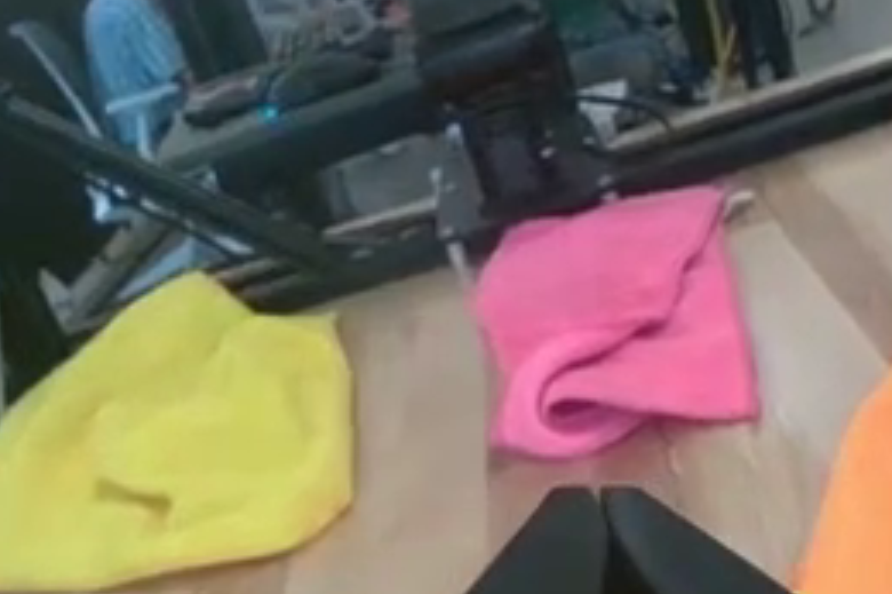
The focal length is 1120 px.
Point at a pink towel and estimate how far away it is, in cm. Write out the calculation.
Pixel: (646, 327)
Edge pixels: (492, 345), (739, 306)
Size in pixels = sqrt((739 - 492)^2 + (345 - 306)^2) = 250 px
Physical size ≈ 12.3 cm
Distance from the camera = focal length * physical size / size in pixels = 1120 * 12.3 / 250 = 55.1 cm
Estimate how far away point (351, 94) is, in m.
1.101
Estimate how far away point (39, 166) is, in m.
0.776
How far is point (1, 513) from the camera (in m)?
0.575
